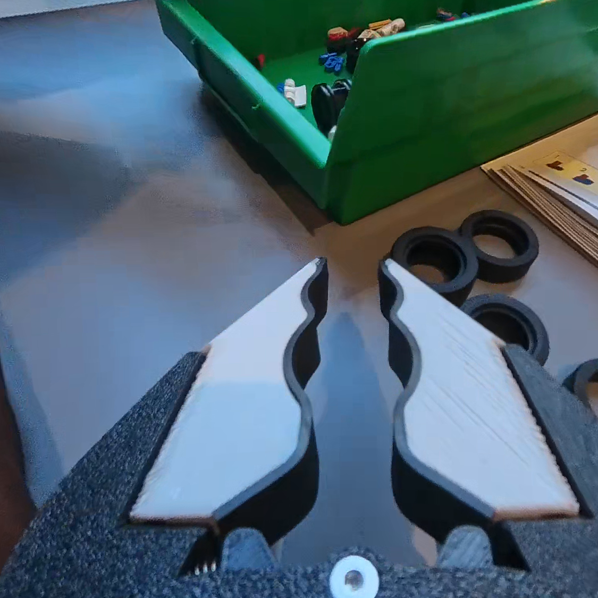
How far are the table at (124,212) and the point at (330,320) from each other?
5.2 inches
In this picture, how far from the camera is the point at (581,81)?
9.5 inches
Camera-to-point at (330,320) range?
8.2 inches
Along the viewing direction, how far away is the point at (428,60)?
6.6 inches
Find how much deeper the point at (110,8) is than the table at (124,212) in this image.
5.7 inches
